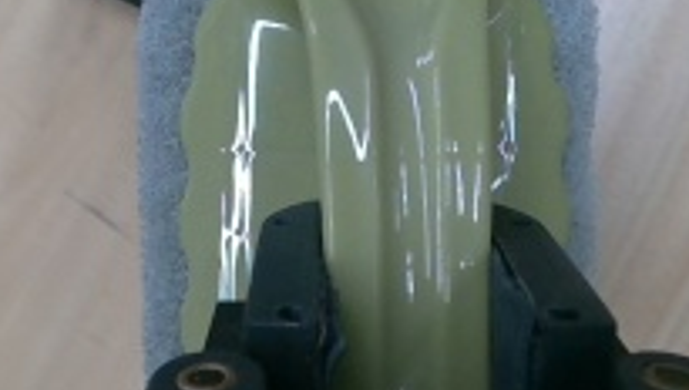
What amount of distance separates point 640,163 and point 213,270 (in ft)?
0.569

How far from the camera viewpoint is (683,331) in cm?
23.2

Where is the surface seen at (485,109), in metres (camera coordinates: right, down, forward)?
(0.017, -0.010, 0.091)

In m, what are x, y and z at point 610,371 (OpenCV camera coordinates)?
(0.027, 0.018, 0.074)

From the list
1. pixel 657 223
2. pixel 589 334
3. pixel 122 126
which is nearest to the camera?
pixel 589 334

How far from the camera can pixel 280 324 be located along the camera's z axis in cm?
7.3

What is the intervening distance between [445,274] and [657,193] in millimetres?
174

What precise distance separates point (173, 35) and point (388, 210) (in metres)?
0.051

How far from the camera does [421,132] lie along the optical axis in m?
0.090

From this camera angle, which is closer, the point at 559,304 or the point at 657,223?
the point at 559,304

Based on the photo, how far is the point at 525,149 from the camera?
11.1cm

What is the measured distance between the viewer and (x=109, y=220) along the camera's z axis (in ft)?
0.929

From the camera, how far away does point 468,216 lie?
8.9cm

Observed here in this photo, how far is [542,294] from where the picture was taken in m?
0.079

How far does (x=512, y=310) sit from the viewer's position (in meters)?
0.081

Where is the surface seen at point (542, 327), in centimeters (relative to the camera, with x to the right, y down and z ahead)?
(2.0, 1.3, 7.4)

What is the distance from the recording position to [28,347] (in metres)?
0.287

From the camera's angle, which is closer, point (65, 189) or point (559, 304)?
point (559, 304)

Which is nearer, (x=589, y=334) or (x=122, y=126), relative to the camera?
(x=589, y=334)

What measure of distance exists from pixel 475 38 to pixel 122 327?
223 millimetres

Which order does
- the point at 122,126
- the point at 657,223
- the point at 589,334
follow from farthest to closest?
the point at 122,126, the point at 657,223, the point at 589,334

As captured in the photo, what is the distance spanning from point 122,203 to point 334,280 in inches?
8.37

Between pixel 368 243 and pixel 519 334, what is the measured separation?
2.0cm
